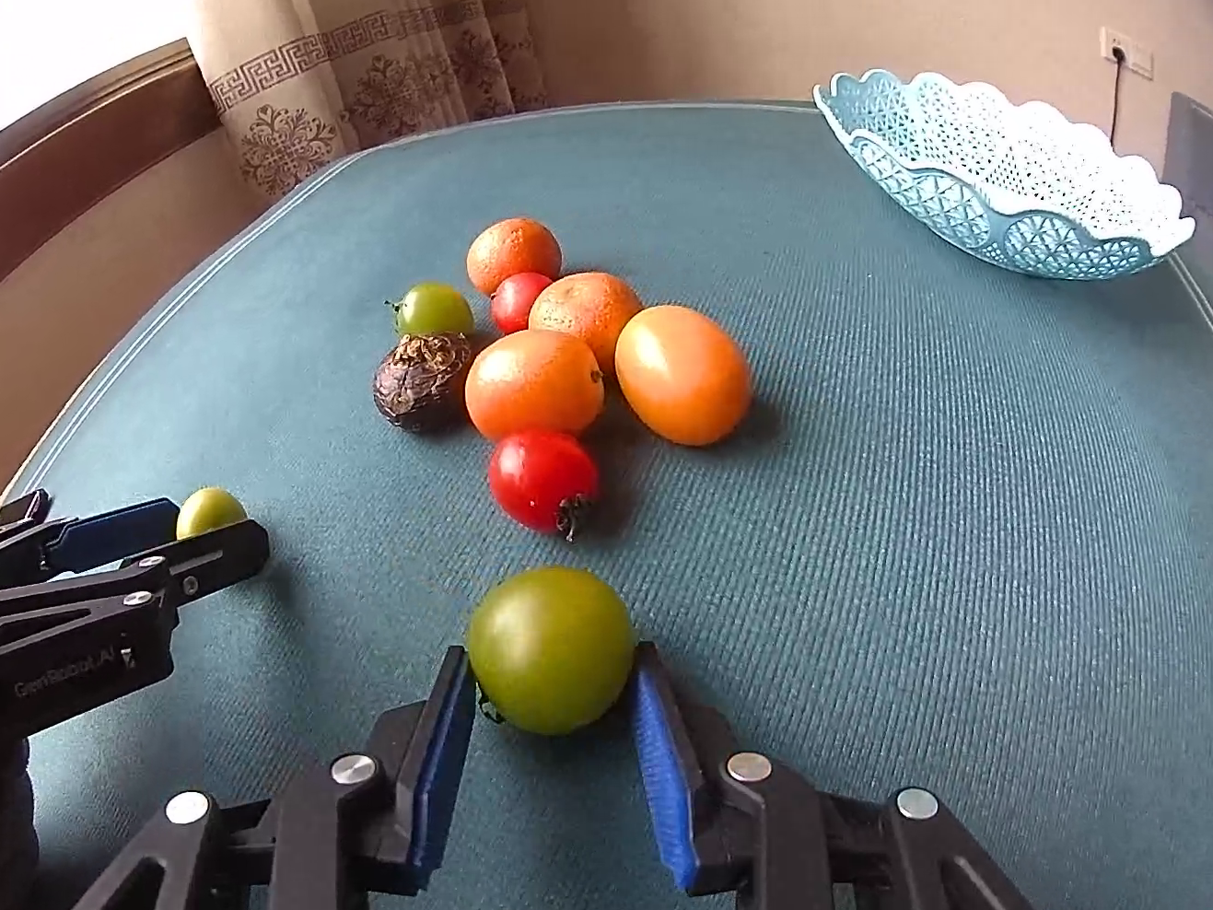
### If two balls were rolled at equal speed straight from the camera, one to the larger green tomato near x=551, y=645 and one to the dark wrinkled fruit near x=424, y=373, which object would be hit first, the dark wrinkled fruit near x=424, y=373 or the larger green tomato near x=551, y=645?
the larger green tomato

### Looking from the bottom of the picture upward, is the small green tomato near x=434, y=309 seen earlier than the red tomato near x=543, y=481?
no

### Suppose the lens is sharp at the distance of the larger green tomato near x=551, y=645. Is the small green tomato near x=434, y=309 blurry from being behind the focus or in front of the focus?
behind the focus

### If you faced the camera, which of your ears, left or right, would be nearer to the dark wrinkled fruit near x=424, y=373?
right

